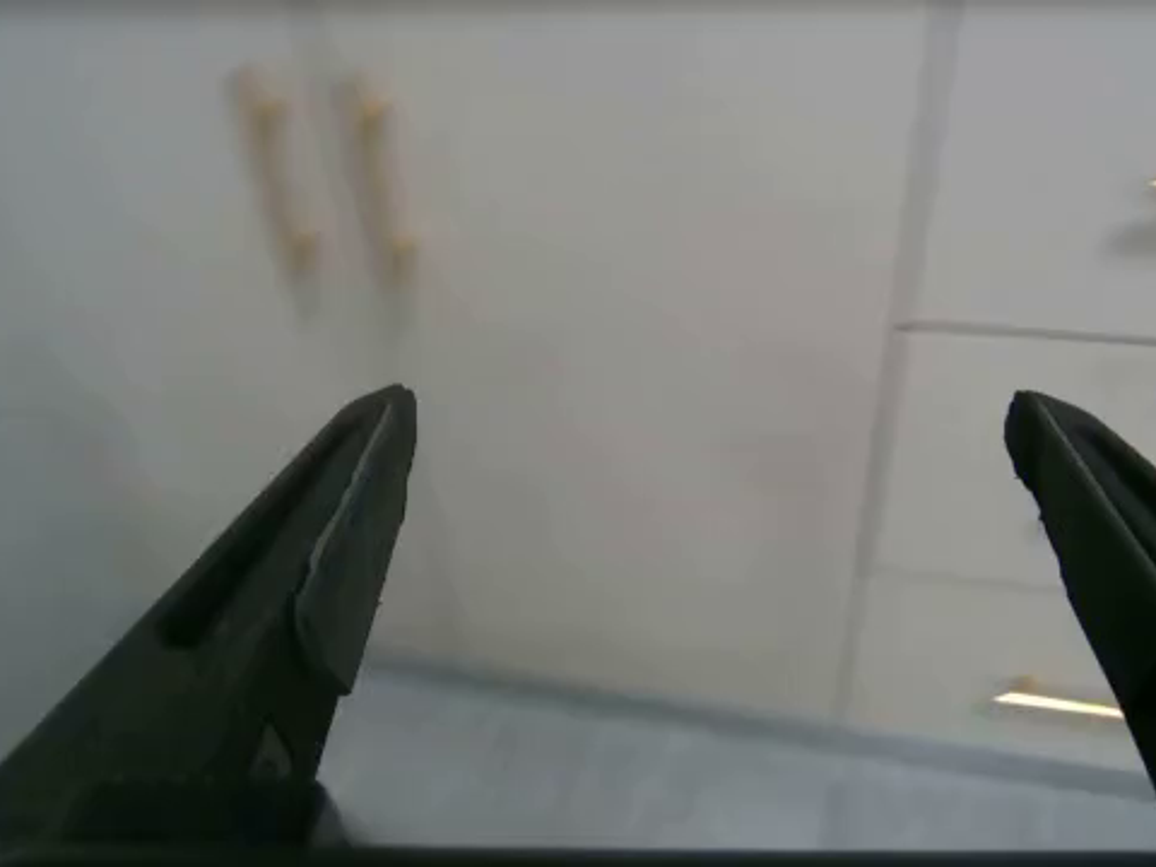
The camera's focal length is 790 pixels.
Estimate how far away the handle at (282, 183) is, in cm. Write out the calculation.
True size ≈ 14.9 cm
Opposite edges: (253, 69), (304, 270)
Size in pixels = √((304 − 253)² + (270 − 69)²) = 207 px
Distance from the camera = focal length × true size ÷ size in pixels = 790 × 14.9 ÷ 207 = 56.9 cm
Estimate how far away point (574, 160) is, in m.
0.54
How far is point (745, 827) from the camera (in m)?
0.78
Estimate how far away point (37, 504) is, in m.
0.82
